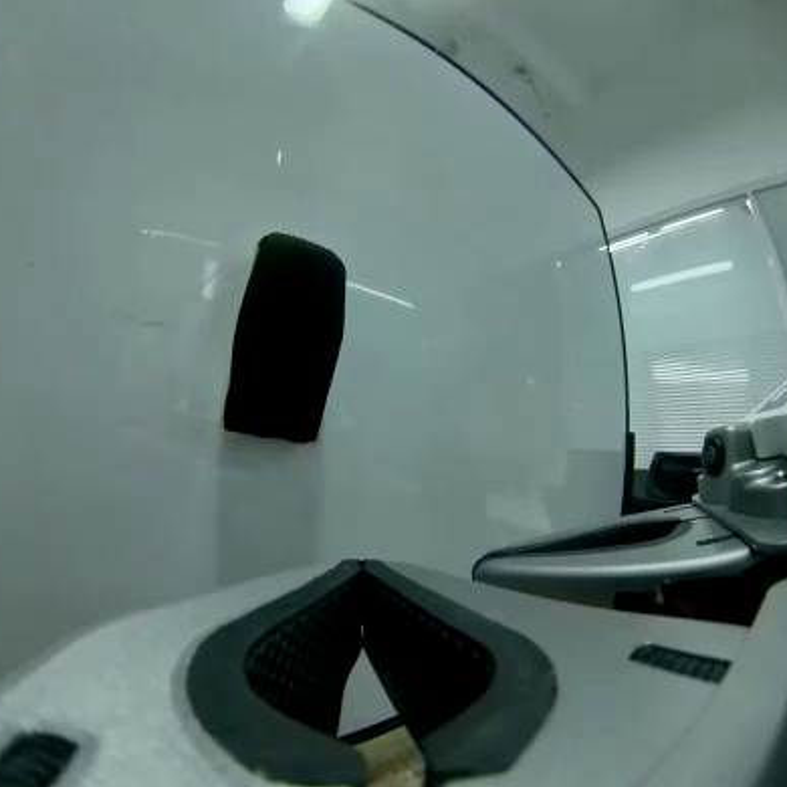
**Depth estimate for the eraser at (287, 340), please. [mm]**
171mm

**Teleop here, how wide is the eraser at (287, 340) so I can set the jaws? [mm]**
63mm

